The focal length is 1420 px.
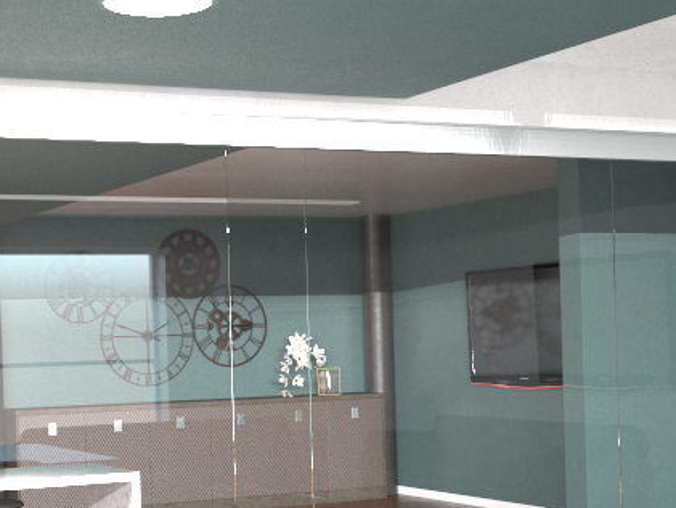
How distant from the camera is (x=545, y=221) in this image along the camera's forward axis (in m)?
5.15

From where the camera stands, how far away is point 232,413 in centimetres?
449

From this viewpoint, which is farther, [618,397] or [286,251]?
[618,397]

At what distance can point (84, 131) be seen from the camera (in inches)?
169

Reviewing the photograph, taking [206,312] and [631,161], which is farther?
[631,161]

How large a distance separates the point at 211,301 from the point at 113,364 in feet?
1.26

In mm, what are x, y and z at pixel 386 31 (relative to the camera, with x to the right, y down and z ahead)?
(120, -564, 3691)

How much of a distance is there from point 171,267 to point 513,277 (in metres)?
1.30

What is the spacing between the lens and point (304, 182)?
468cm

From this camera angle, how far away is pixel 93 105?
4.24m

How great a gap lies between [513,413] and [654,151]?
1.14 meters

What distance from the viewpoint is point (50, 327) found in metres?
4.22

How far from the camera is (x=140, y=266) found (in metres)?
4.38

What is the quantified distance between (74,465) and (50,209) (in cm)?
77

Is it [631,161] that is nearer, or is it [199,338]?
[199,338]

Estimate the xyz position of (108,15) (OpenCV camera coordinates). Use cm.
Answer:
(-54, -56, 338)

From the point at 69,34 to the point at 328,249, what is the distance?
142 cm

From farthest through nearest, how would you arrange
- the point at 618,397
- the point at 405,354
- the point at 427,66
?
1. the point at 618,397
2. the point at 405,354
3. the point at 427,66

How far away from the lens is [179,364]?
14.5 ft

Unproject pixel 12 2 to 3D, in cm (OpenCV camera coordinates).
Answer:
(-74, -57, 321)

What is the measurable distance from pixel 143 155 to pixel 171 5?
1212 mm

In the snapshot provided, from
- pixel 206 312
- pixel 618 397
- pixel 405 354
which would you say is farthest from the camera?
pixel 618 397

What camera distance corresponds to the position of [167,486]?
437 centimetres
